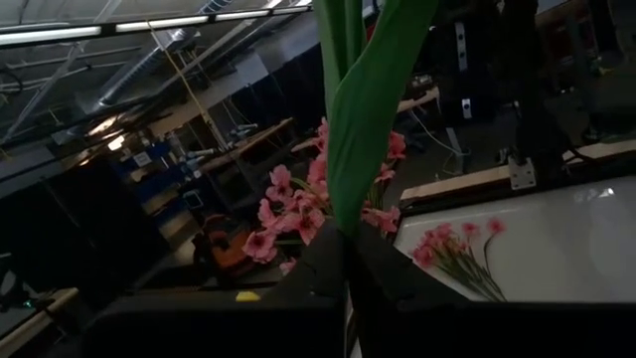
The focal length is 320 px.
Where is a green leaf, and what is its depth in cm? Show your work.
Position in the image: (370, 90)
Edge pixels: (334, 97), (392, 117)
Span in the image = √((392 − 334)² + (117 − 97)²) = 61 px
Real span ≈ 1.7 cm
Depth = focal length × real span ÷ span in the image = 320 × 1.7 ÷ 61 = 8.9 cm
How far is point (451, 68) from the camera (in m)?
0.381
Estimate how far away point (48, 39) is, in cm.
213.6
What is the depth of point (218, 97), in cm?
498.2
